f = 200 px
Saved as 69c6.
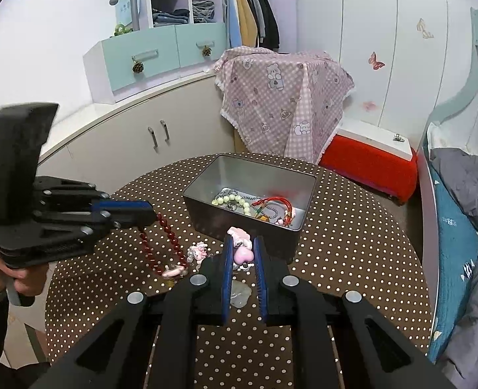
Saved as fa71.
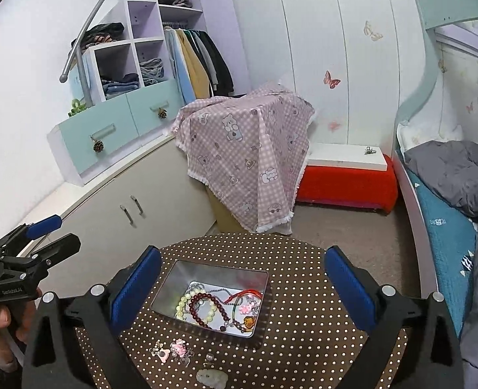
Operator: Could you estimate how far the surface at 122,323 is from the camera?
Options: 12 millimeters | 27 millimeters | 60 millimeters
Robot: 60 millimeters
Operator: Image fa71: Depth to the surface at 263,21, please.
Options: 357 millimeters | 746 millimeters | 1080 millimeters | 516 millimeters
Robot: 1080 millimeters
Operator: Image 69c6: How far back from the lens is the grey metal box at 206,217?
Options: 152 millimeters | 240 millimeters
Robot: 240 millimeters
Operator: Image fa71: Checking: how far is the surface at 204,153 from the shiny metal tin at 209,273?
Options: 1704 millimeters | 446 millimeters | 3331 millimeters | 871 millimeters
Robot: 871 millimeters
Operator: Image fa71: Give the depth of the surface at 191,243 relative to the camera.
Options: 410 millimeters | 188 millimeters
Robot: 410 millimeters
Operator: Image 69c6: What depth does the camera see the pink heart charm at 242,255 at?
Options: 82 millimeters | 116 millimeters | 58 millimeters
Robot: 116 millimeters
